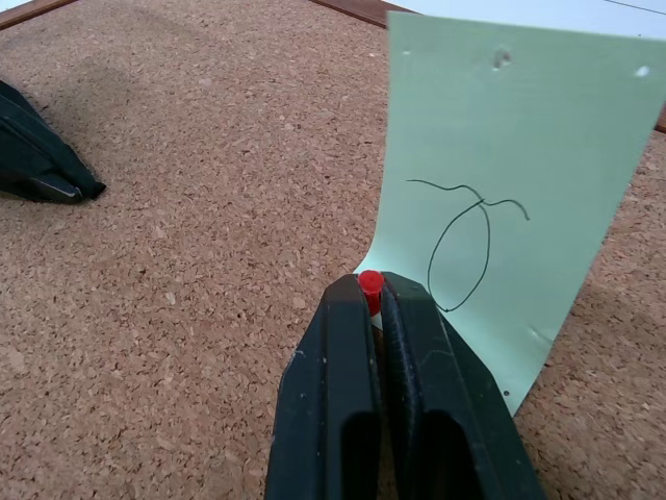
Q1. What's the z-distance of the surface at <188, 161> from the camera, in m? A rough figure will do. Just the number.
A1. 0.15

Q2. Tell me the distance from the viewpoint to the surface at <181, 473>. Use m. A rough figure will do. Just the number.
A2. 0.09

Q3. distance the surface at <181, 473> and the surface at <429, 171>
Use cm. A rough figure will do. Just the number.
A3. 9

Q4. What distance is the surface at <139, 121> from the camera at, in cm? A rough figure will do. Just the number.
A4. 17

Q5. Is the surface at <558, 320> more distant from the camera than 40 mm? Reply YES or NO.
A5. YES

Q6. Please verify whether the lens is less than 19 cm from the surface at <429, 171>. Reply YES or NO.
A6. YES

